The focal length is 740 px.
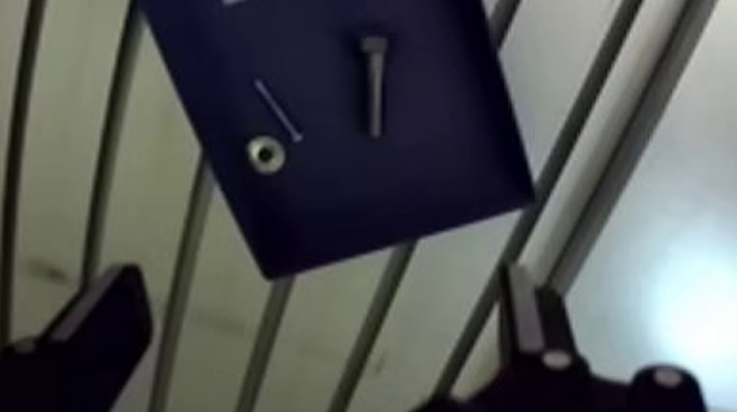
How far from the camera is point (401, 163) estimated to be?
32.4cm

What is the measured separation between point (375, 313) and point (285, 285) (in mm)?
48

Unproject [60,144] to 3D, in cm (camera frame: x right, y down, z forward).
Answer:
(-15.0, -3.0, 33.3)

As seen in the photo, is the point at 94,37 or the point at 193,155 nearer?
the point at 94,37

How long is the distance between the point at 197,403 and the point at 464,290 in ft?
0.553

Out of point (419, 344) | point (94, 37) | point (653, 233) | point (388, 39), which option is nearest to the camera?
point (388, 39)

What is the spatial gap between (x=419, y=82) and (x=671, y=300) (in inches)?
6.70

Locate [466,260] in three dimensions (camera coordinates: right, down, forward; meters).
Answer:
(0.048, 0.026, 0.354)

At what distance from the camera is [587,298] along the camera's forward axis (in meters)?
0.347

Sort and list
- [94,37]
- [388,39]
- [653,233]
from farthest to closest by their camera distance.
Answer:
[653,233] → [94,37] → [388,39]

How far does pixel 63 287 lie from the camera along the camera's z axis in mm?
371

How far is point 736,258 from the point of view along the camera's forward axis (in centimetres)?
33.4

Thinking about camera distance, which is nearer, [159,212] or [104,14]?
[104,14]

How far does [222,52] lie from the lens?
0.997 feet

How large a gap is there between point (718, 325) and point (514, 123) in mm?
172

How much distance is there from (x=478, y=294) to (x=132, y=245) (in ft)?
0.577

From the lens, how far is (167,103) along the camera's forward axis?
322 millimetres

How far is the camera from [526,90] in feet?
1.029

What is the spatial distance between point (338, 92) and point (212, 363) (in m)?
0.171

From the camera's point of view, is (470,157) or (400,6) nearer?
(400,6)

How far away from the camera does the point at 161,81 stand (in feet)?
1.042

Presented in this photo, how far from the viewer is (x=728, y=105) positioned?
0.973ft

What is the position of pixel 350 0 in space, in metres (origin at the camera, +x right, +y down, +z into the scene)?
(-0.008, -0.084, 0.292)
